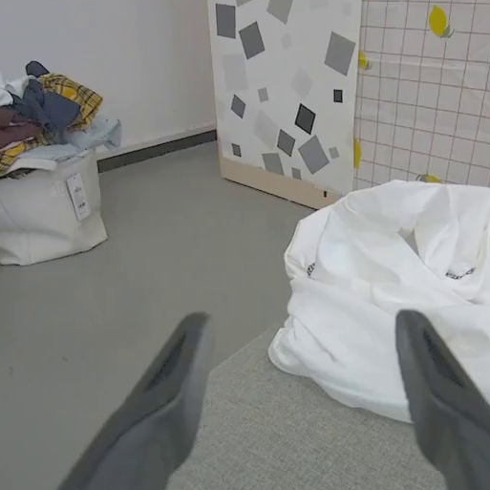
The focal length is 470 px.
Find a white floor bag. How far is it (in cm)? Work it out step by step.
Position in the image: (31, 216)
Opposite edges: (23, 176), (49, 258)
Size in pixels = sqrt((49 - 23)^2 + (258 - 176)^2) = 86 px
True size ≈ 22.1 cm
Distance from the camera = focal length * true size / size in pixels = 470 * 22.1 / 86 = 120.8 cm
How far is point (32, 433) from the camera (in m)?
0.76
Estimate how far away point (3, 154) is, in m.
1.03
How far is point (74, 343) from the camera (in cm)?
95.2
